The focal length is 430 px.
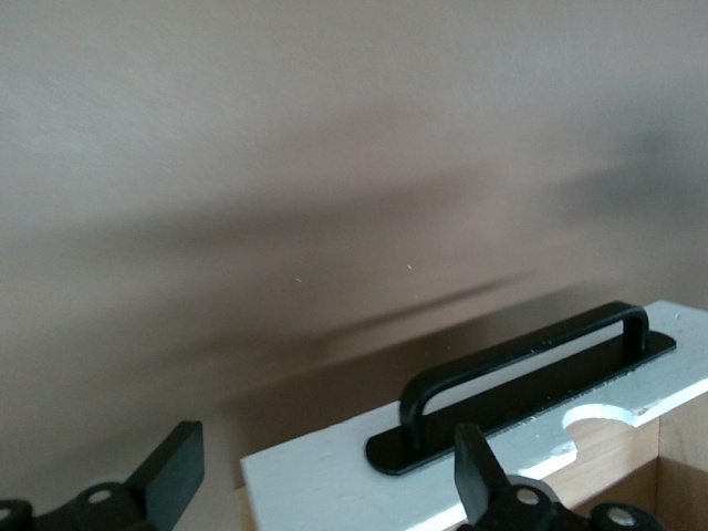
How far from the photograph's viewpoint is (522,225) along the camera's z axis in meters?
0.404

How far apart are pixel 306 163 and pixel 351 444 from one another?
19.0 cm

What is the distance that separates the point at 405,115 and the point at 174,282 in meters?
0.210

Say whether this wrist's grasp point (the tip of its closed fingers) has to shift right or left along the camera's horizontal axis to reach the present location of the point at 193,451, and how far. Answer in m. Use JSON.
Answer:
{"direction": "left", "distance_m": 0.045}

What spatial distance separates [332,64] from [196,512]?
0.354 m

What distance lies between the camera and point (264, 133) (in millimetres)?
291

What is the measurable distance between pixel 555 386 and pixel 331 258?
0.584ft

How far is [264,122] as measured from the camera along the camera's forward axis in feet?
0.948

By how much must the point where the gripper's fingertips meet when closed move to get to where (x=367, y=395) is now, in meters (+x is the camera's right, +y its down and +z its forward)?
(0.019, 0.048, 0.214)

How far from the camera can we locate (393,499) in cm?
19.2

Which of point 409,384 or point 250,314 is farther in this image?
point 250,314

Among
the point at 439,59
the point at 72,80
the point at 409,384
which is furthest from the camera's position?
the point at 439,59

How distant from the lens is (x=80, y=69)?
0.791 feet

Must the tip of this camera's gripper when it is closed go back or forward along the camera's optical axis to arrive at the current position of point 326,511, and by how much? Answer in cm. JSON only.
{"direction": "forward", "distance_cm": 2.6}

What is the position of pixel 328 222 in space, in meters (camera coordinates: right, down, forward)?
(-0.022, -0.036, 0.325)

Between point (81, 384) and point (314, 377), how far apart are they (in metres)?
0.164

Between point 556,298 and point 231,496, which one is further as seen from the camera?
point 556,298

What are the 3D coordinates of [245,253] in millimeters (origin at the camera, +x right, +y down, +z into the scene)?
(-80, -12, 305)

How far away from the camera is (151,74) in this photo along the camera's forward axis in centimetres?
25.6

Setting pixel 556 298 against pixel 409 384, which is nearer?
pixel 409 384

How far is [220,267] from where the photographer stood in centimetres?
30.0

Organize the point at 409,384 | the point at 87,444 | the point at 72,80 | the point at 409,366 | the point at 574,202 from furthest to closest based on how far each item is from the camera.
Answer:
the point at 574,202
the point at 409,366
the point at 87,444
the point at 72,80
the point at 409,384

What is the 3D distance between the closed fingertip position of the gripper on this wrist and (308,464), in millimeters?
67

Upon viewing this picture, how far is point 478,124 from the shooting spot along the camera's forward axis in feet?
1.177

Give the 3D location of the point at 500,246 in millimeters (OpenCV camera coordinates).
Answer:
(133, -23, 399)

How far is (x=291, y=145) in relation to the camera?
30.0cm

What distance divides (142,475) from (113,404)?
0.688 ft
